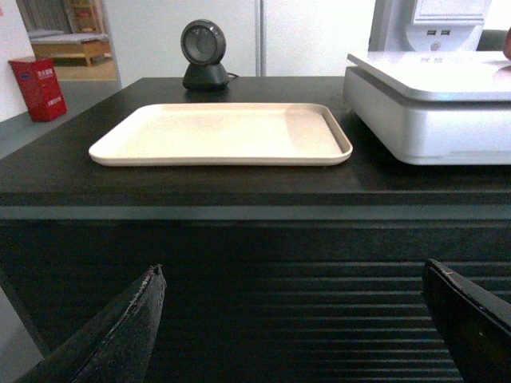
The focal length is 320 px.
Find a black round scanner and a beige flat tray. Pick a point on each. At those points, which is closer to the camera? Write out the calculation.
Black round scanner: at (205, 54), depth ≈ 66.1 cm
Beige flat tray: at (224, 134), depth ≈ 45.3 cm
Compare the depths: 45.3 < 66.1
Closer: beige flat tray
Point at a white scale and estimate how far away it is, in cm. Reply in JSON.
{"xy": [431, 112], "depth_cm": 29.7}
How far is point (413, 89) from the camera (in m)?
0.296
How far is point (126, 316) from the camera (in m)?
0.076
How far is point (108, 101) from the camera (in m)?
0.610
